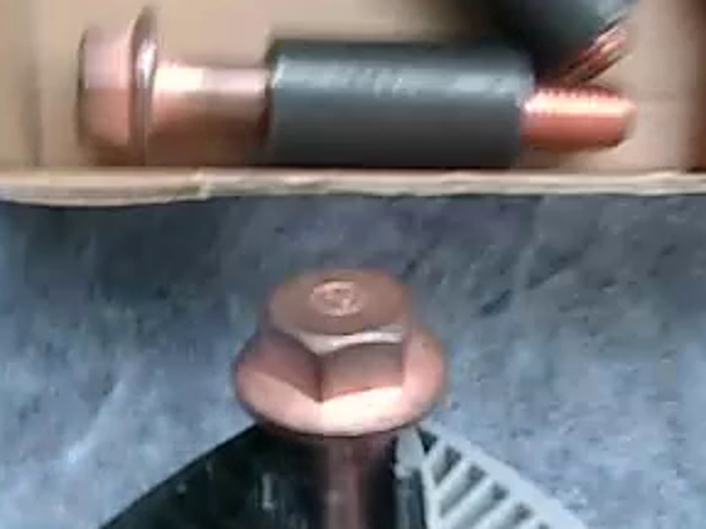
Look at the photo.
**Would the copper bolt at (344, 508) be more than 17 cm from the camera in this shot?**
No

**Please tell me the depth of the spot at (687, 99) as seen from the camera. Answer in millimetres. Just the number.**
165

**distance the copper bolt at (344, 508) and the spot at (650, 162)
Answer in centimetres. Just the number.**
7.9

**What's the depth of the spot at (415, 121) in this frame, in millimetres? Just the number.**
144

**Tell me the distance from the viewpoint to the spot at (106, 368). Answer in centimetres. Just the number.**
15.9

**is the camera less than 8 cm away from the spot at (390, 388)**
No

